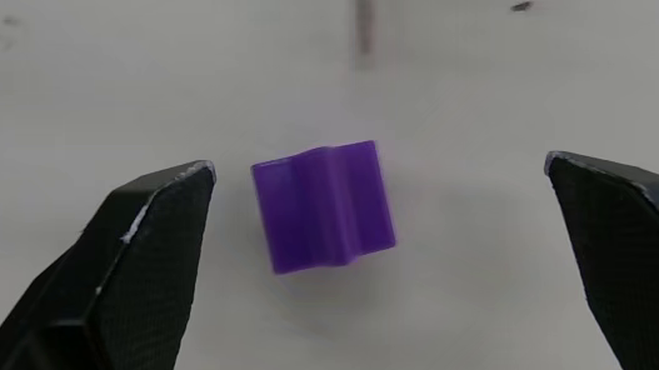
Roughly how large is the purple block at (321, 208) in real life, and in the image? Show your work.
True size ≈ 3.0 cm
Endpoints: (262, 221), (386, 195)
Size in the image = √((386 - 262)² + (221 - 195)²) = 127 px
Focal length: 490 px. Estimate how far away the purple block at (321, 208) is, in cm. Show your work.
Distance = focal length · true size / size in the image = 490 · 3.0 / 127 = 11.6 cm
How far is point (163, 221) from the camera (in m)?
0.07
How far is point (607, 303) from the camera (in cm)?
8.1
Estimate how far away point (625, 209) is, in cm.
7.5
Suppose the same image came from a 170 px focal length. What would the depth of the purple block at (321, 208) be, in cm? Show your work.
Distance = focal length · true size / size in the image = 170 · 3.0 / 127 = 4.0 cm
